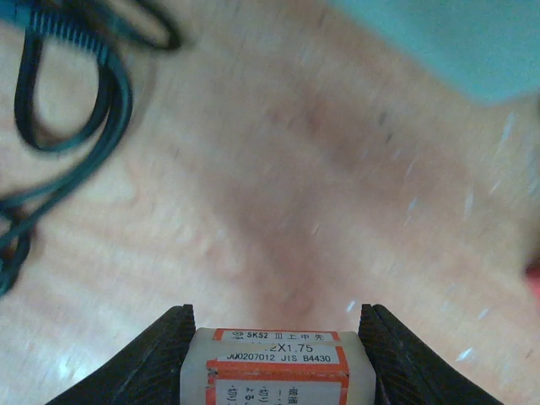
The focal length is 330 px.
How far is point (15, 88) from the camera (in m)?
0.16
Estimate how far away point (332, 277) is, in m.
0.16
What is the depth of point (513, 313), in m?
0.17
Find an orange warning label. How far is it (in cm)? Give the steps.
Pixel: (276, 367)
Endpoints: (207, 367), (348, 367)
Span in the image = 348 − 207 = 141 px
Actual span ≈ 3.1 cm
Depth = focal length × actual span ÷ span in the image = 330 × 3.1 ÷ 141 = 7.3 cm
